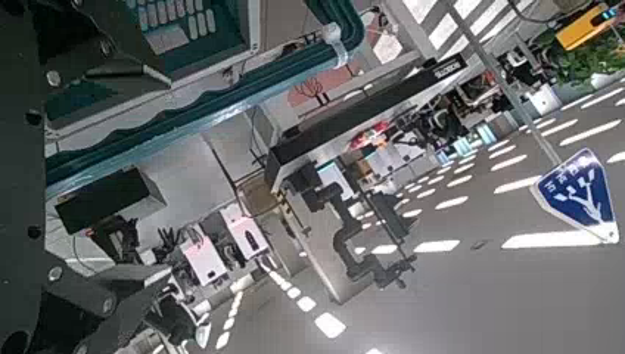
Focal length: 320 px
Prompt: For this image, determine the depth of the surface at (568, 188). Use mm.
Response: 1726 mm or so.

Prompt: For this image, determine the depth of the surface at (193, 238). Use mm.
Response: 5754 mm or so.

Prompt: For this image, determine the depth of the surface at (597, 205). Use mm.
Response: 1698 mm or so.

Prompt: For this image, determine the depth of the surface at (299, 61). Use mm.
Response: 141 mm or so.

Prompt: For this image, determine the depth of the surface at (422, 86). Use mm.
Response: 1667 mm or so.

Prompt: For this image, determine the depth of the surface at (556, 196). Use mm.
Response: 1707 mm or so.

